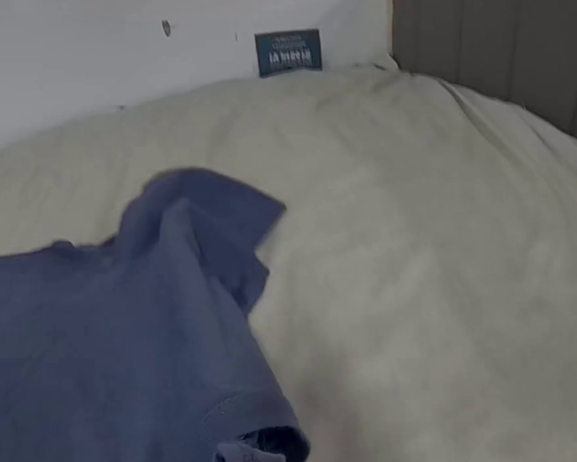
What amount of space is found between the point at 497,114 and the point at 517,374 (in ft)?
1.462

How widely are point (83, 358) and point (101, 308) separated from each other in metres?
0.045

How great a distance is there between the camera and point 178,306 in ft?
0.786

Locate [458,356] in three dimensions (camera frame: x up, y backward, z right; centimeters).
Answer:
(-7.6, -21.9, 11.2)

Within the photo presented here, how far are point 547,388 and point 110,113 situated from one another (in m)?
0.959

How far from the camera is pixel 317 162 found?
0.437 m

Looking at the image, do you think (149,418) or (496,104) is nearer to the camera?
(149,418)

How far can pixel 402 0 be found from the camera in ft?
2.698

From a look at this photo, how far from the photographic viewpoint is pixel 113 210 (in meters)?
0.395

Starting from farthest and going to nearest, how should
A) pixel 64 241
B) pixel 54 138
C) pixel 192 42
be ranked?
pixel 192 42
pixel 54 138
pixel 64 241

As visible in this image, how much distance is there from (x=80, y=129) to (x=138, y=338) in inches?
27.94

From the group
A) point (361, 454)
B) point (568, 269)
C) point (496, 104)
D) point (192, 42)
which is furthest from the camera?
point (192, 42)

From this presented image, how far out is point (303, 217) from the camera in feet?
1.140

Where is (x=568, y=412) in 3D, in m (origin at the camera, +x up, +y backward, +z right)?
(-0.101, -0.175, 0.182)

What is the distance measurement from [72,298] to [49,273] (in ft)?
0.185

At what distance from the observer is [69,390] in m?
0.201

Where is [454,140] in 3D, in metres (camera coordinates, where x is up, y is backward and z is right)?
(0.130, -0.475, 0.222)

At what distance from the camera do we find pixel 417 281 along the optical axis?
27.4 centimetres

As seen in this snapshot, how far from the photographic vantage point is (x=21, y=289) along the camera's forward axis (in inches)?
11.17

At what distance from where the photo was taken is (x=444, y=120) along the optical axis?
1.757ft

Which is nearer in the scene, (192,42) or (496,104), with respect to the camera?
(496,104)

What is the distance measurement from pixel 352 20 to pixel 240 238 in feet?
3.038

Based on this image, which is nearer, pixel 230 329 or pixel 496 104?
pixel 230 329
